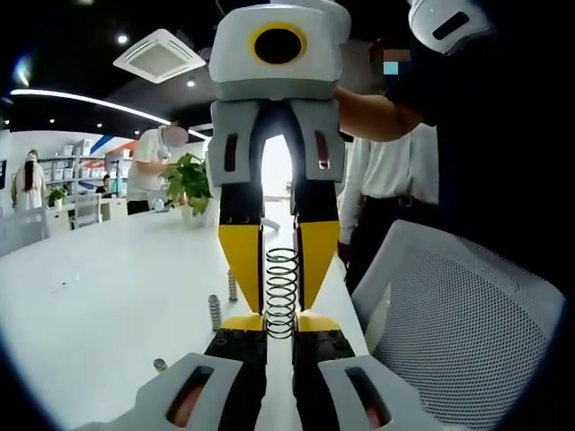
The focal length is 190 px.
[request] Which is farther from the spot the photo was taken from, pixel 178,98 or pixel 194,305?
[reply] pixel 178,98
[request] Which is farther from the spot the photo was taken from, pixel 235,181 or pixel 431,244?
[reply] pixel 431,244
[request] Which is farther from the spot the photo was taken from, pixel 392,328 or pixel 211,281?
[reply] pixel 211,281
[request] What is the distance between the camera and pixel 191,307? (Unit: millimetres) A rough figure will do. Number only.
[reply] 256
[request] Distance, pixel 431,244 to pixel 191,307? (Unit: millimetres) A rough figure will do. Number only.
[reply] 381
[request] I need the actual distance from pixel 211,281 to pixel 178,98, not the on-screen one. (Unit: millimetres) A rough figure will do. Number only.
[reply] 4500
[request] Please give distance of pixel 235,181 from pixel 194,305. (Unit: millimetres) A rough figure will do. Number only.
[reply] 256
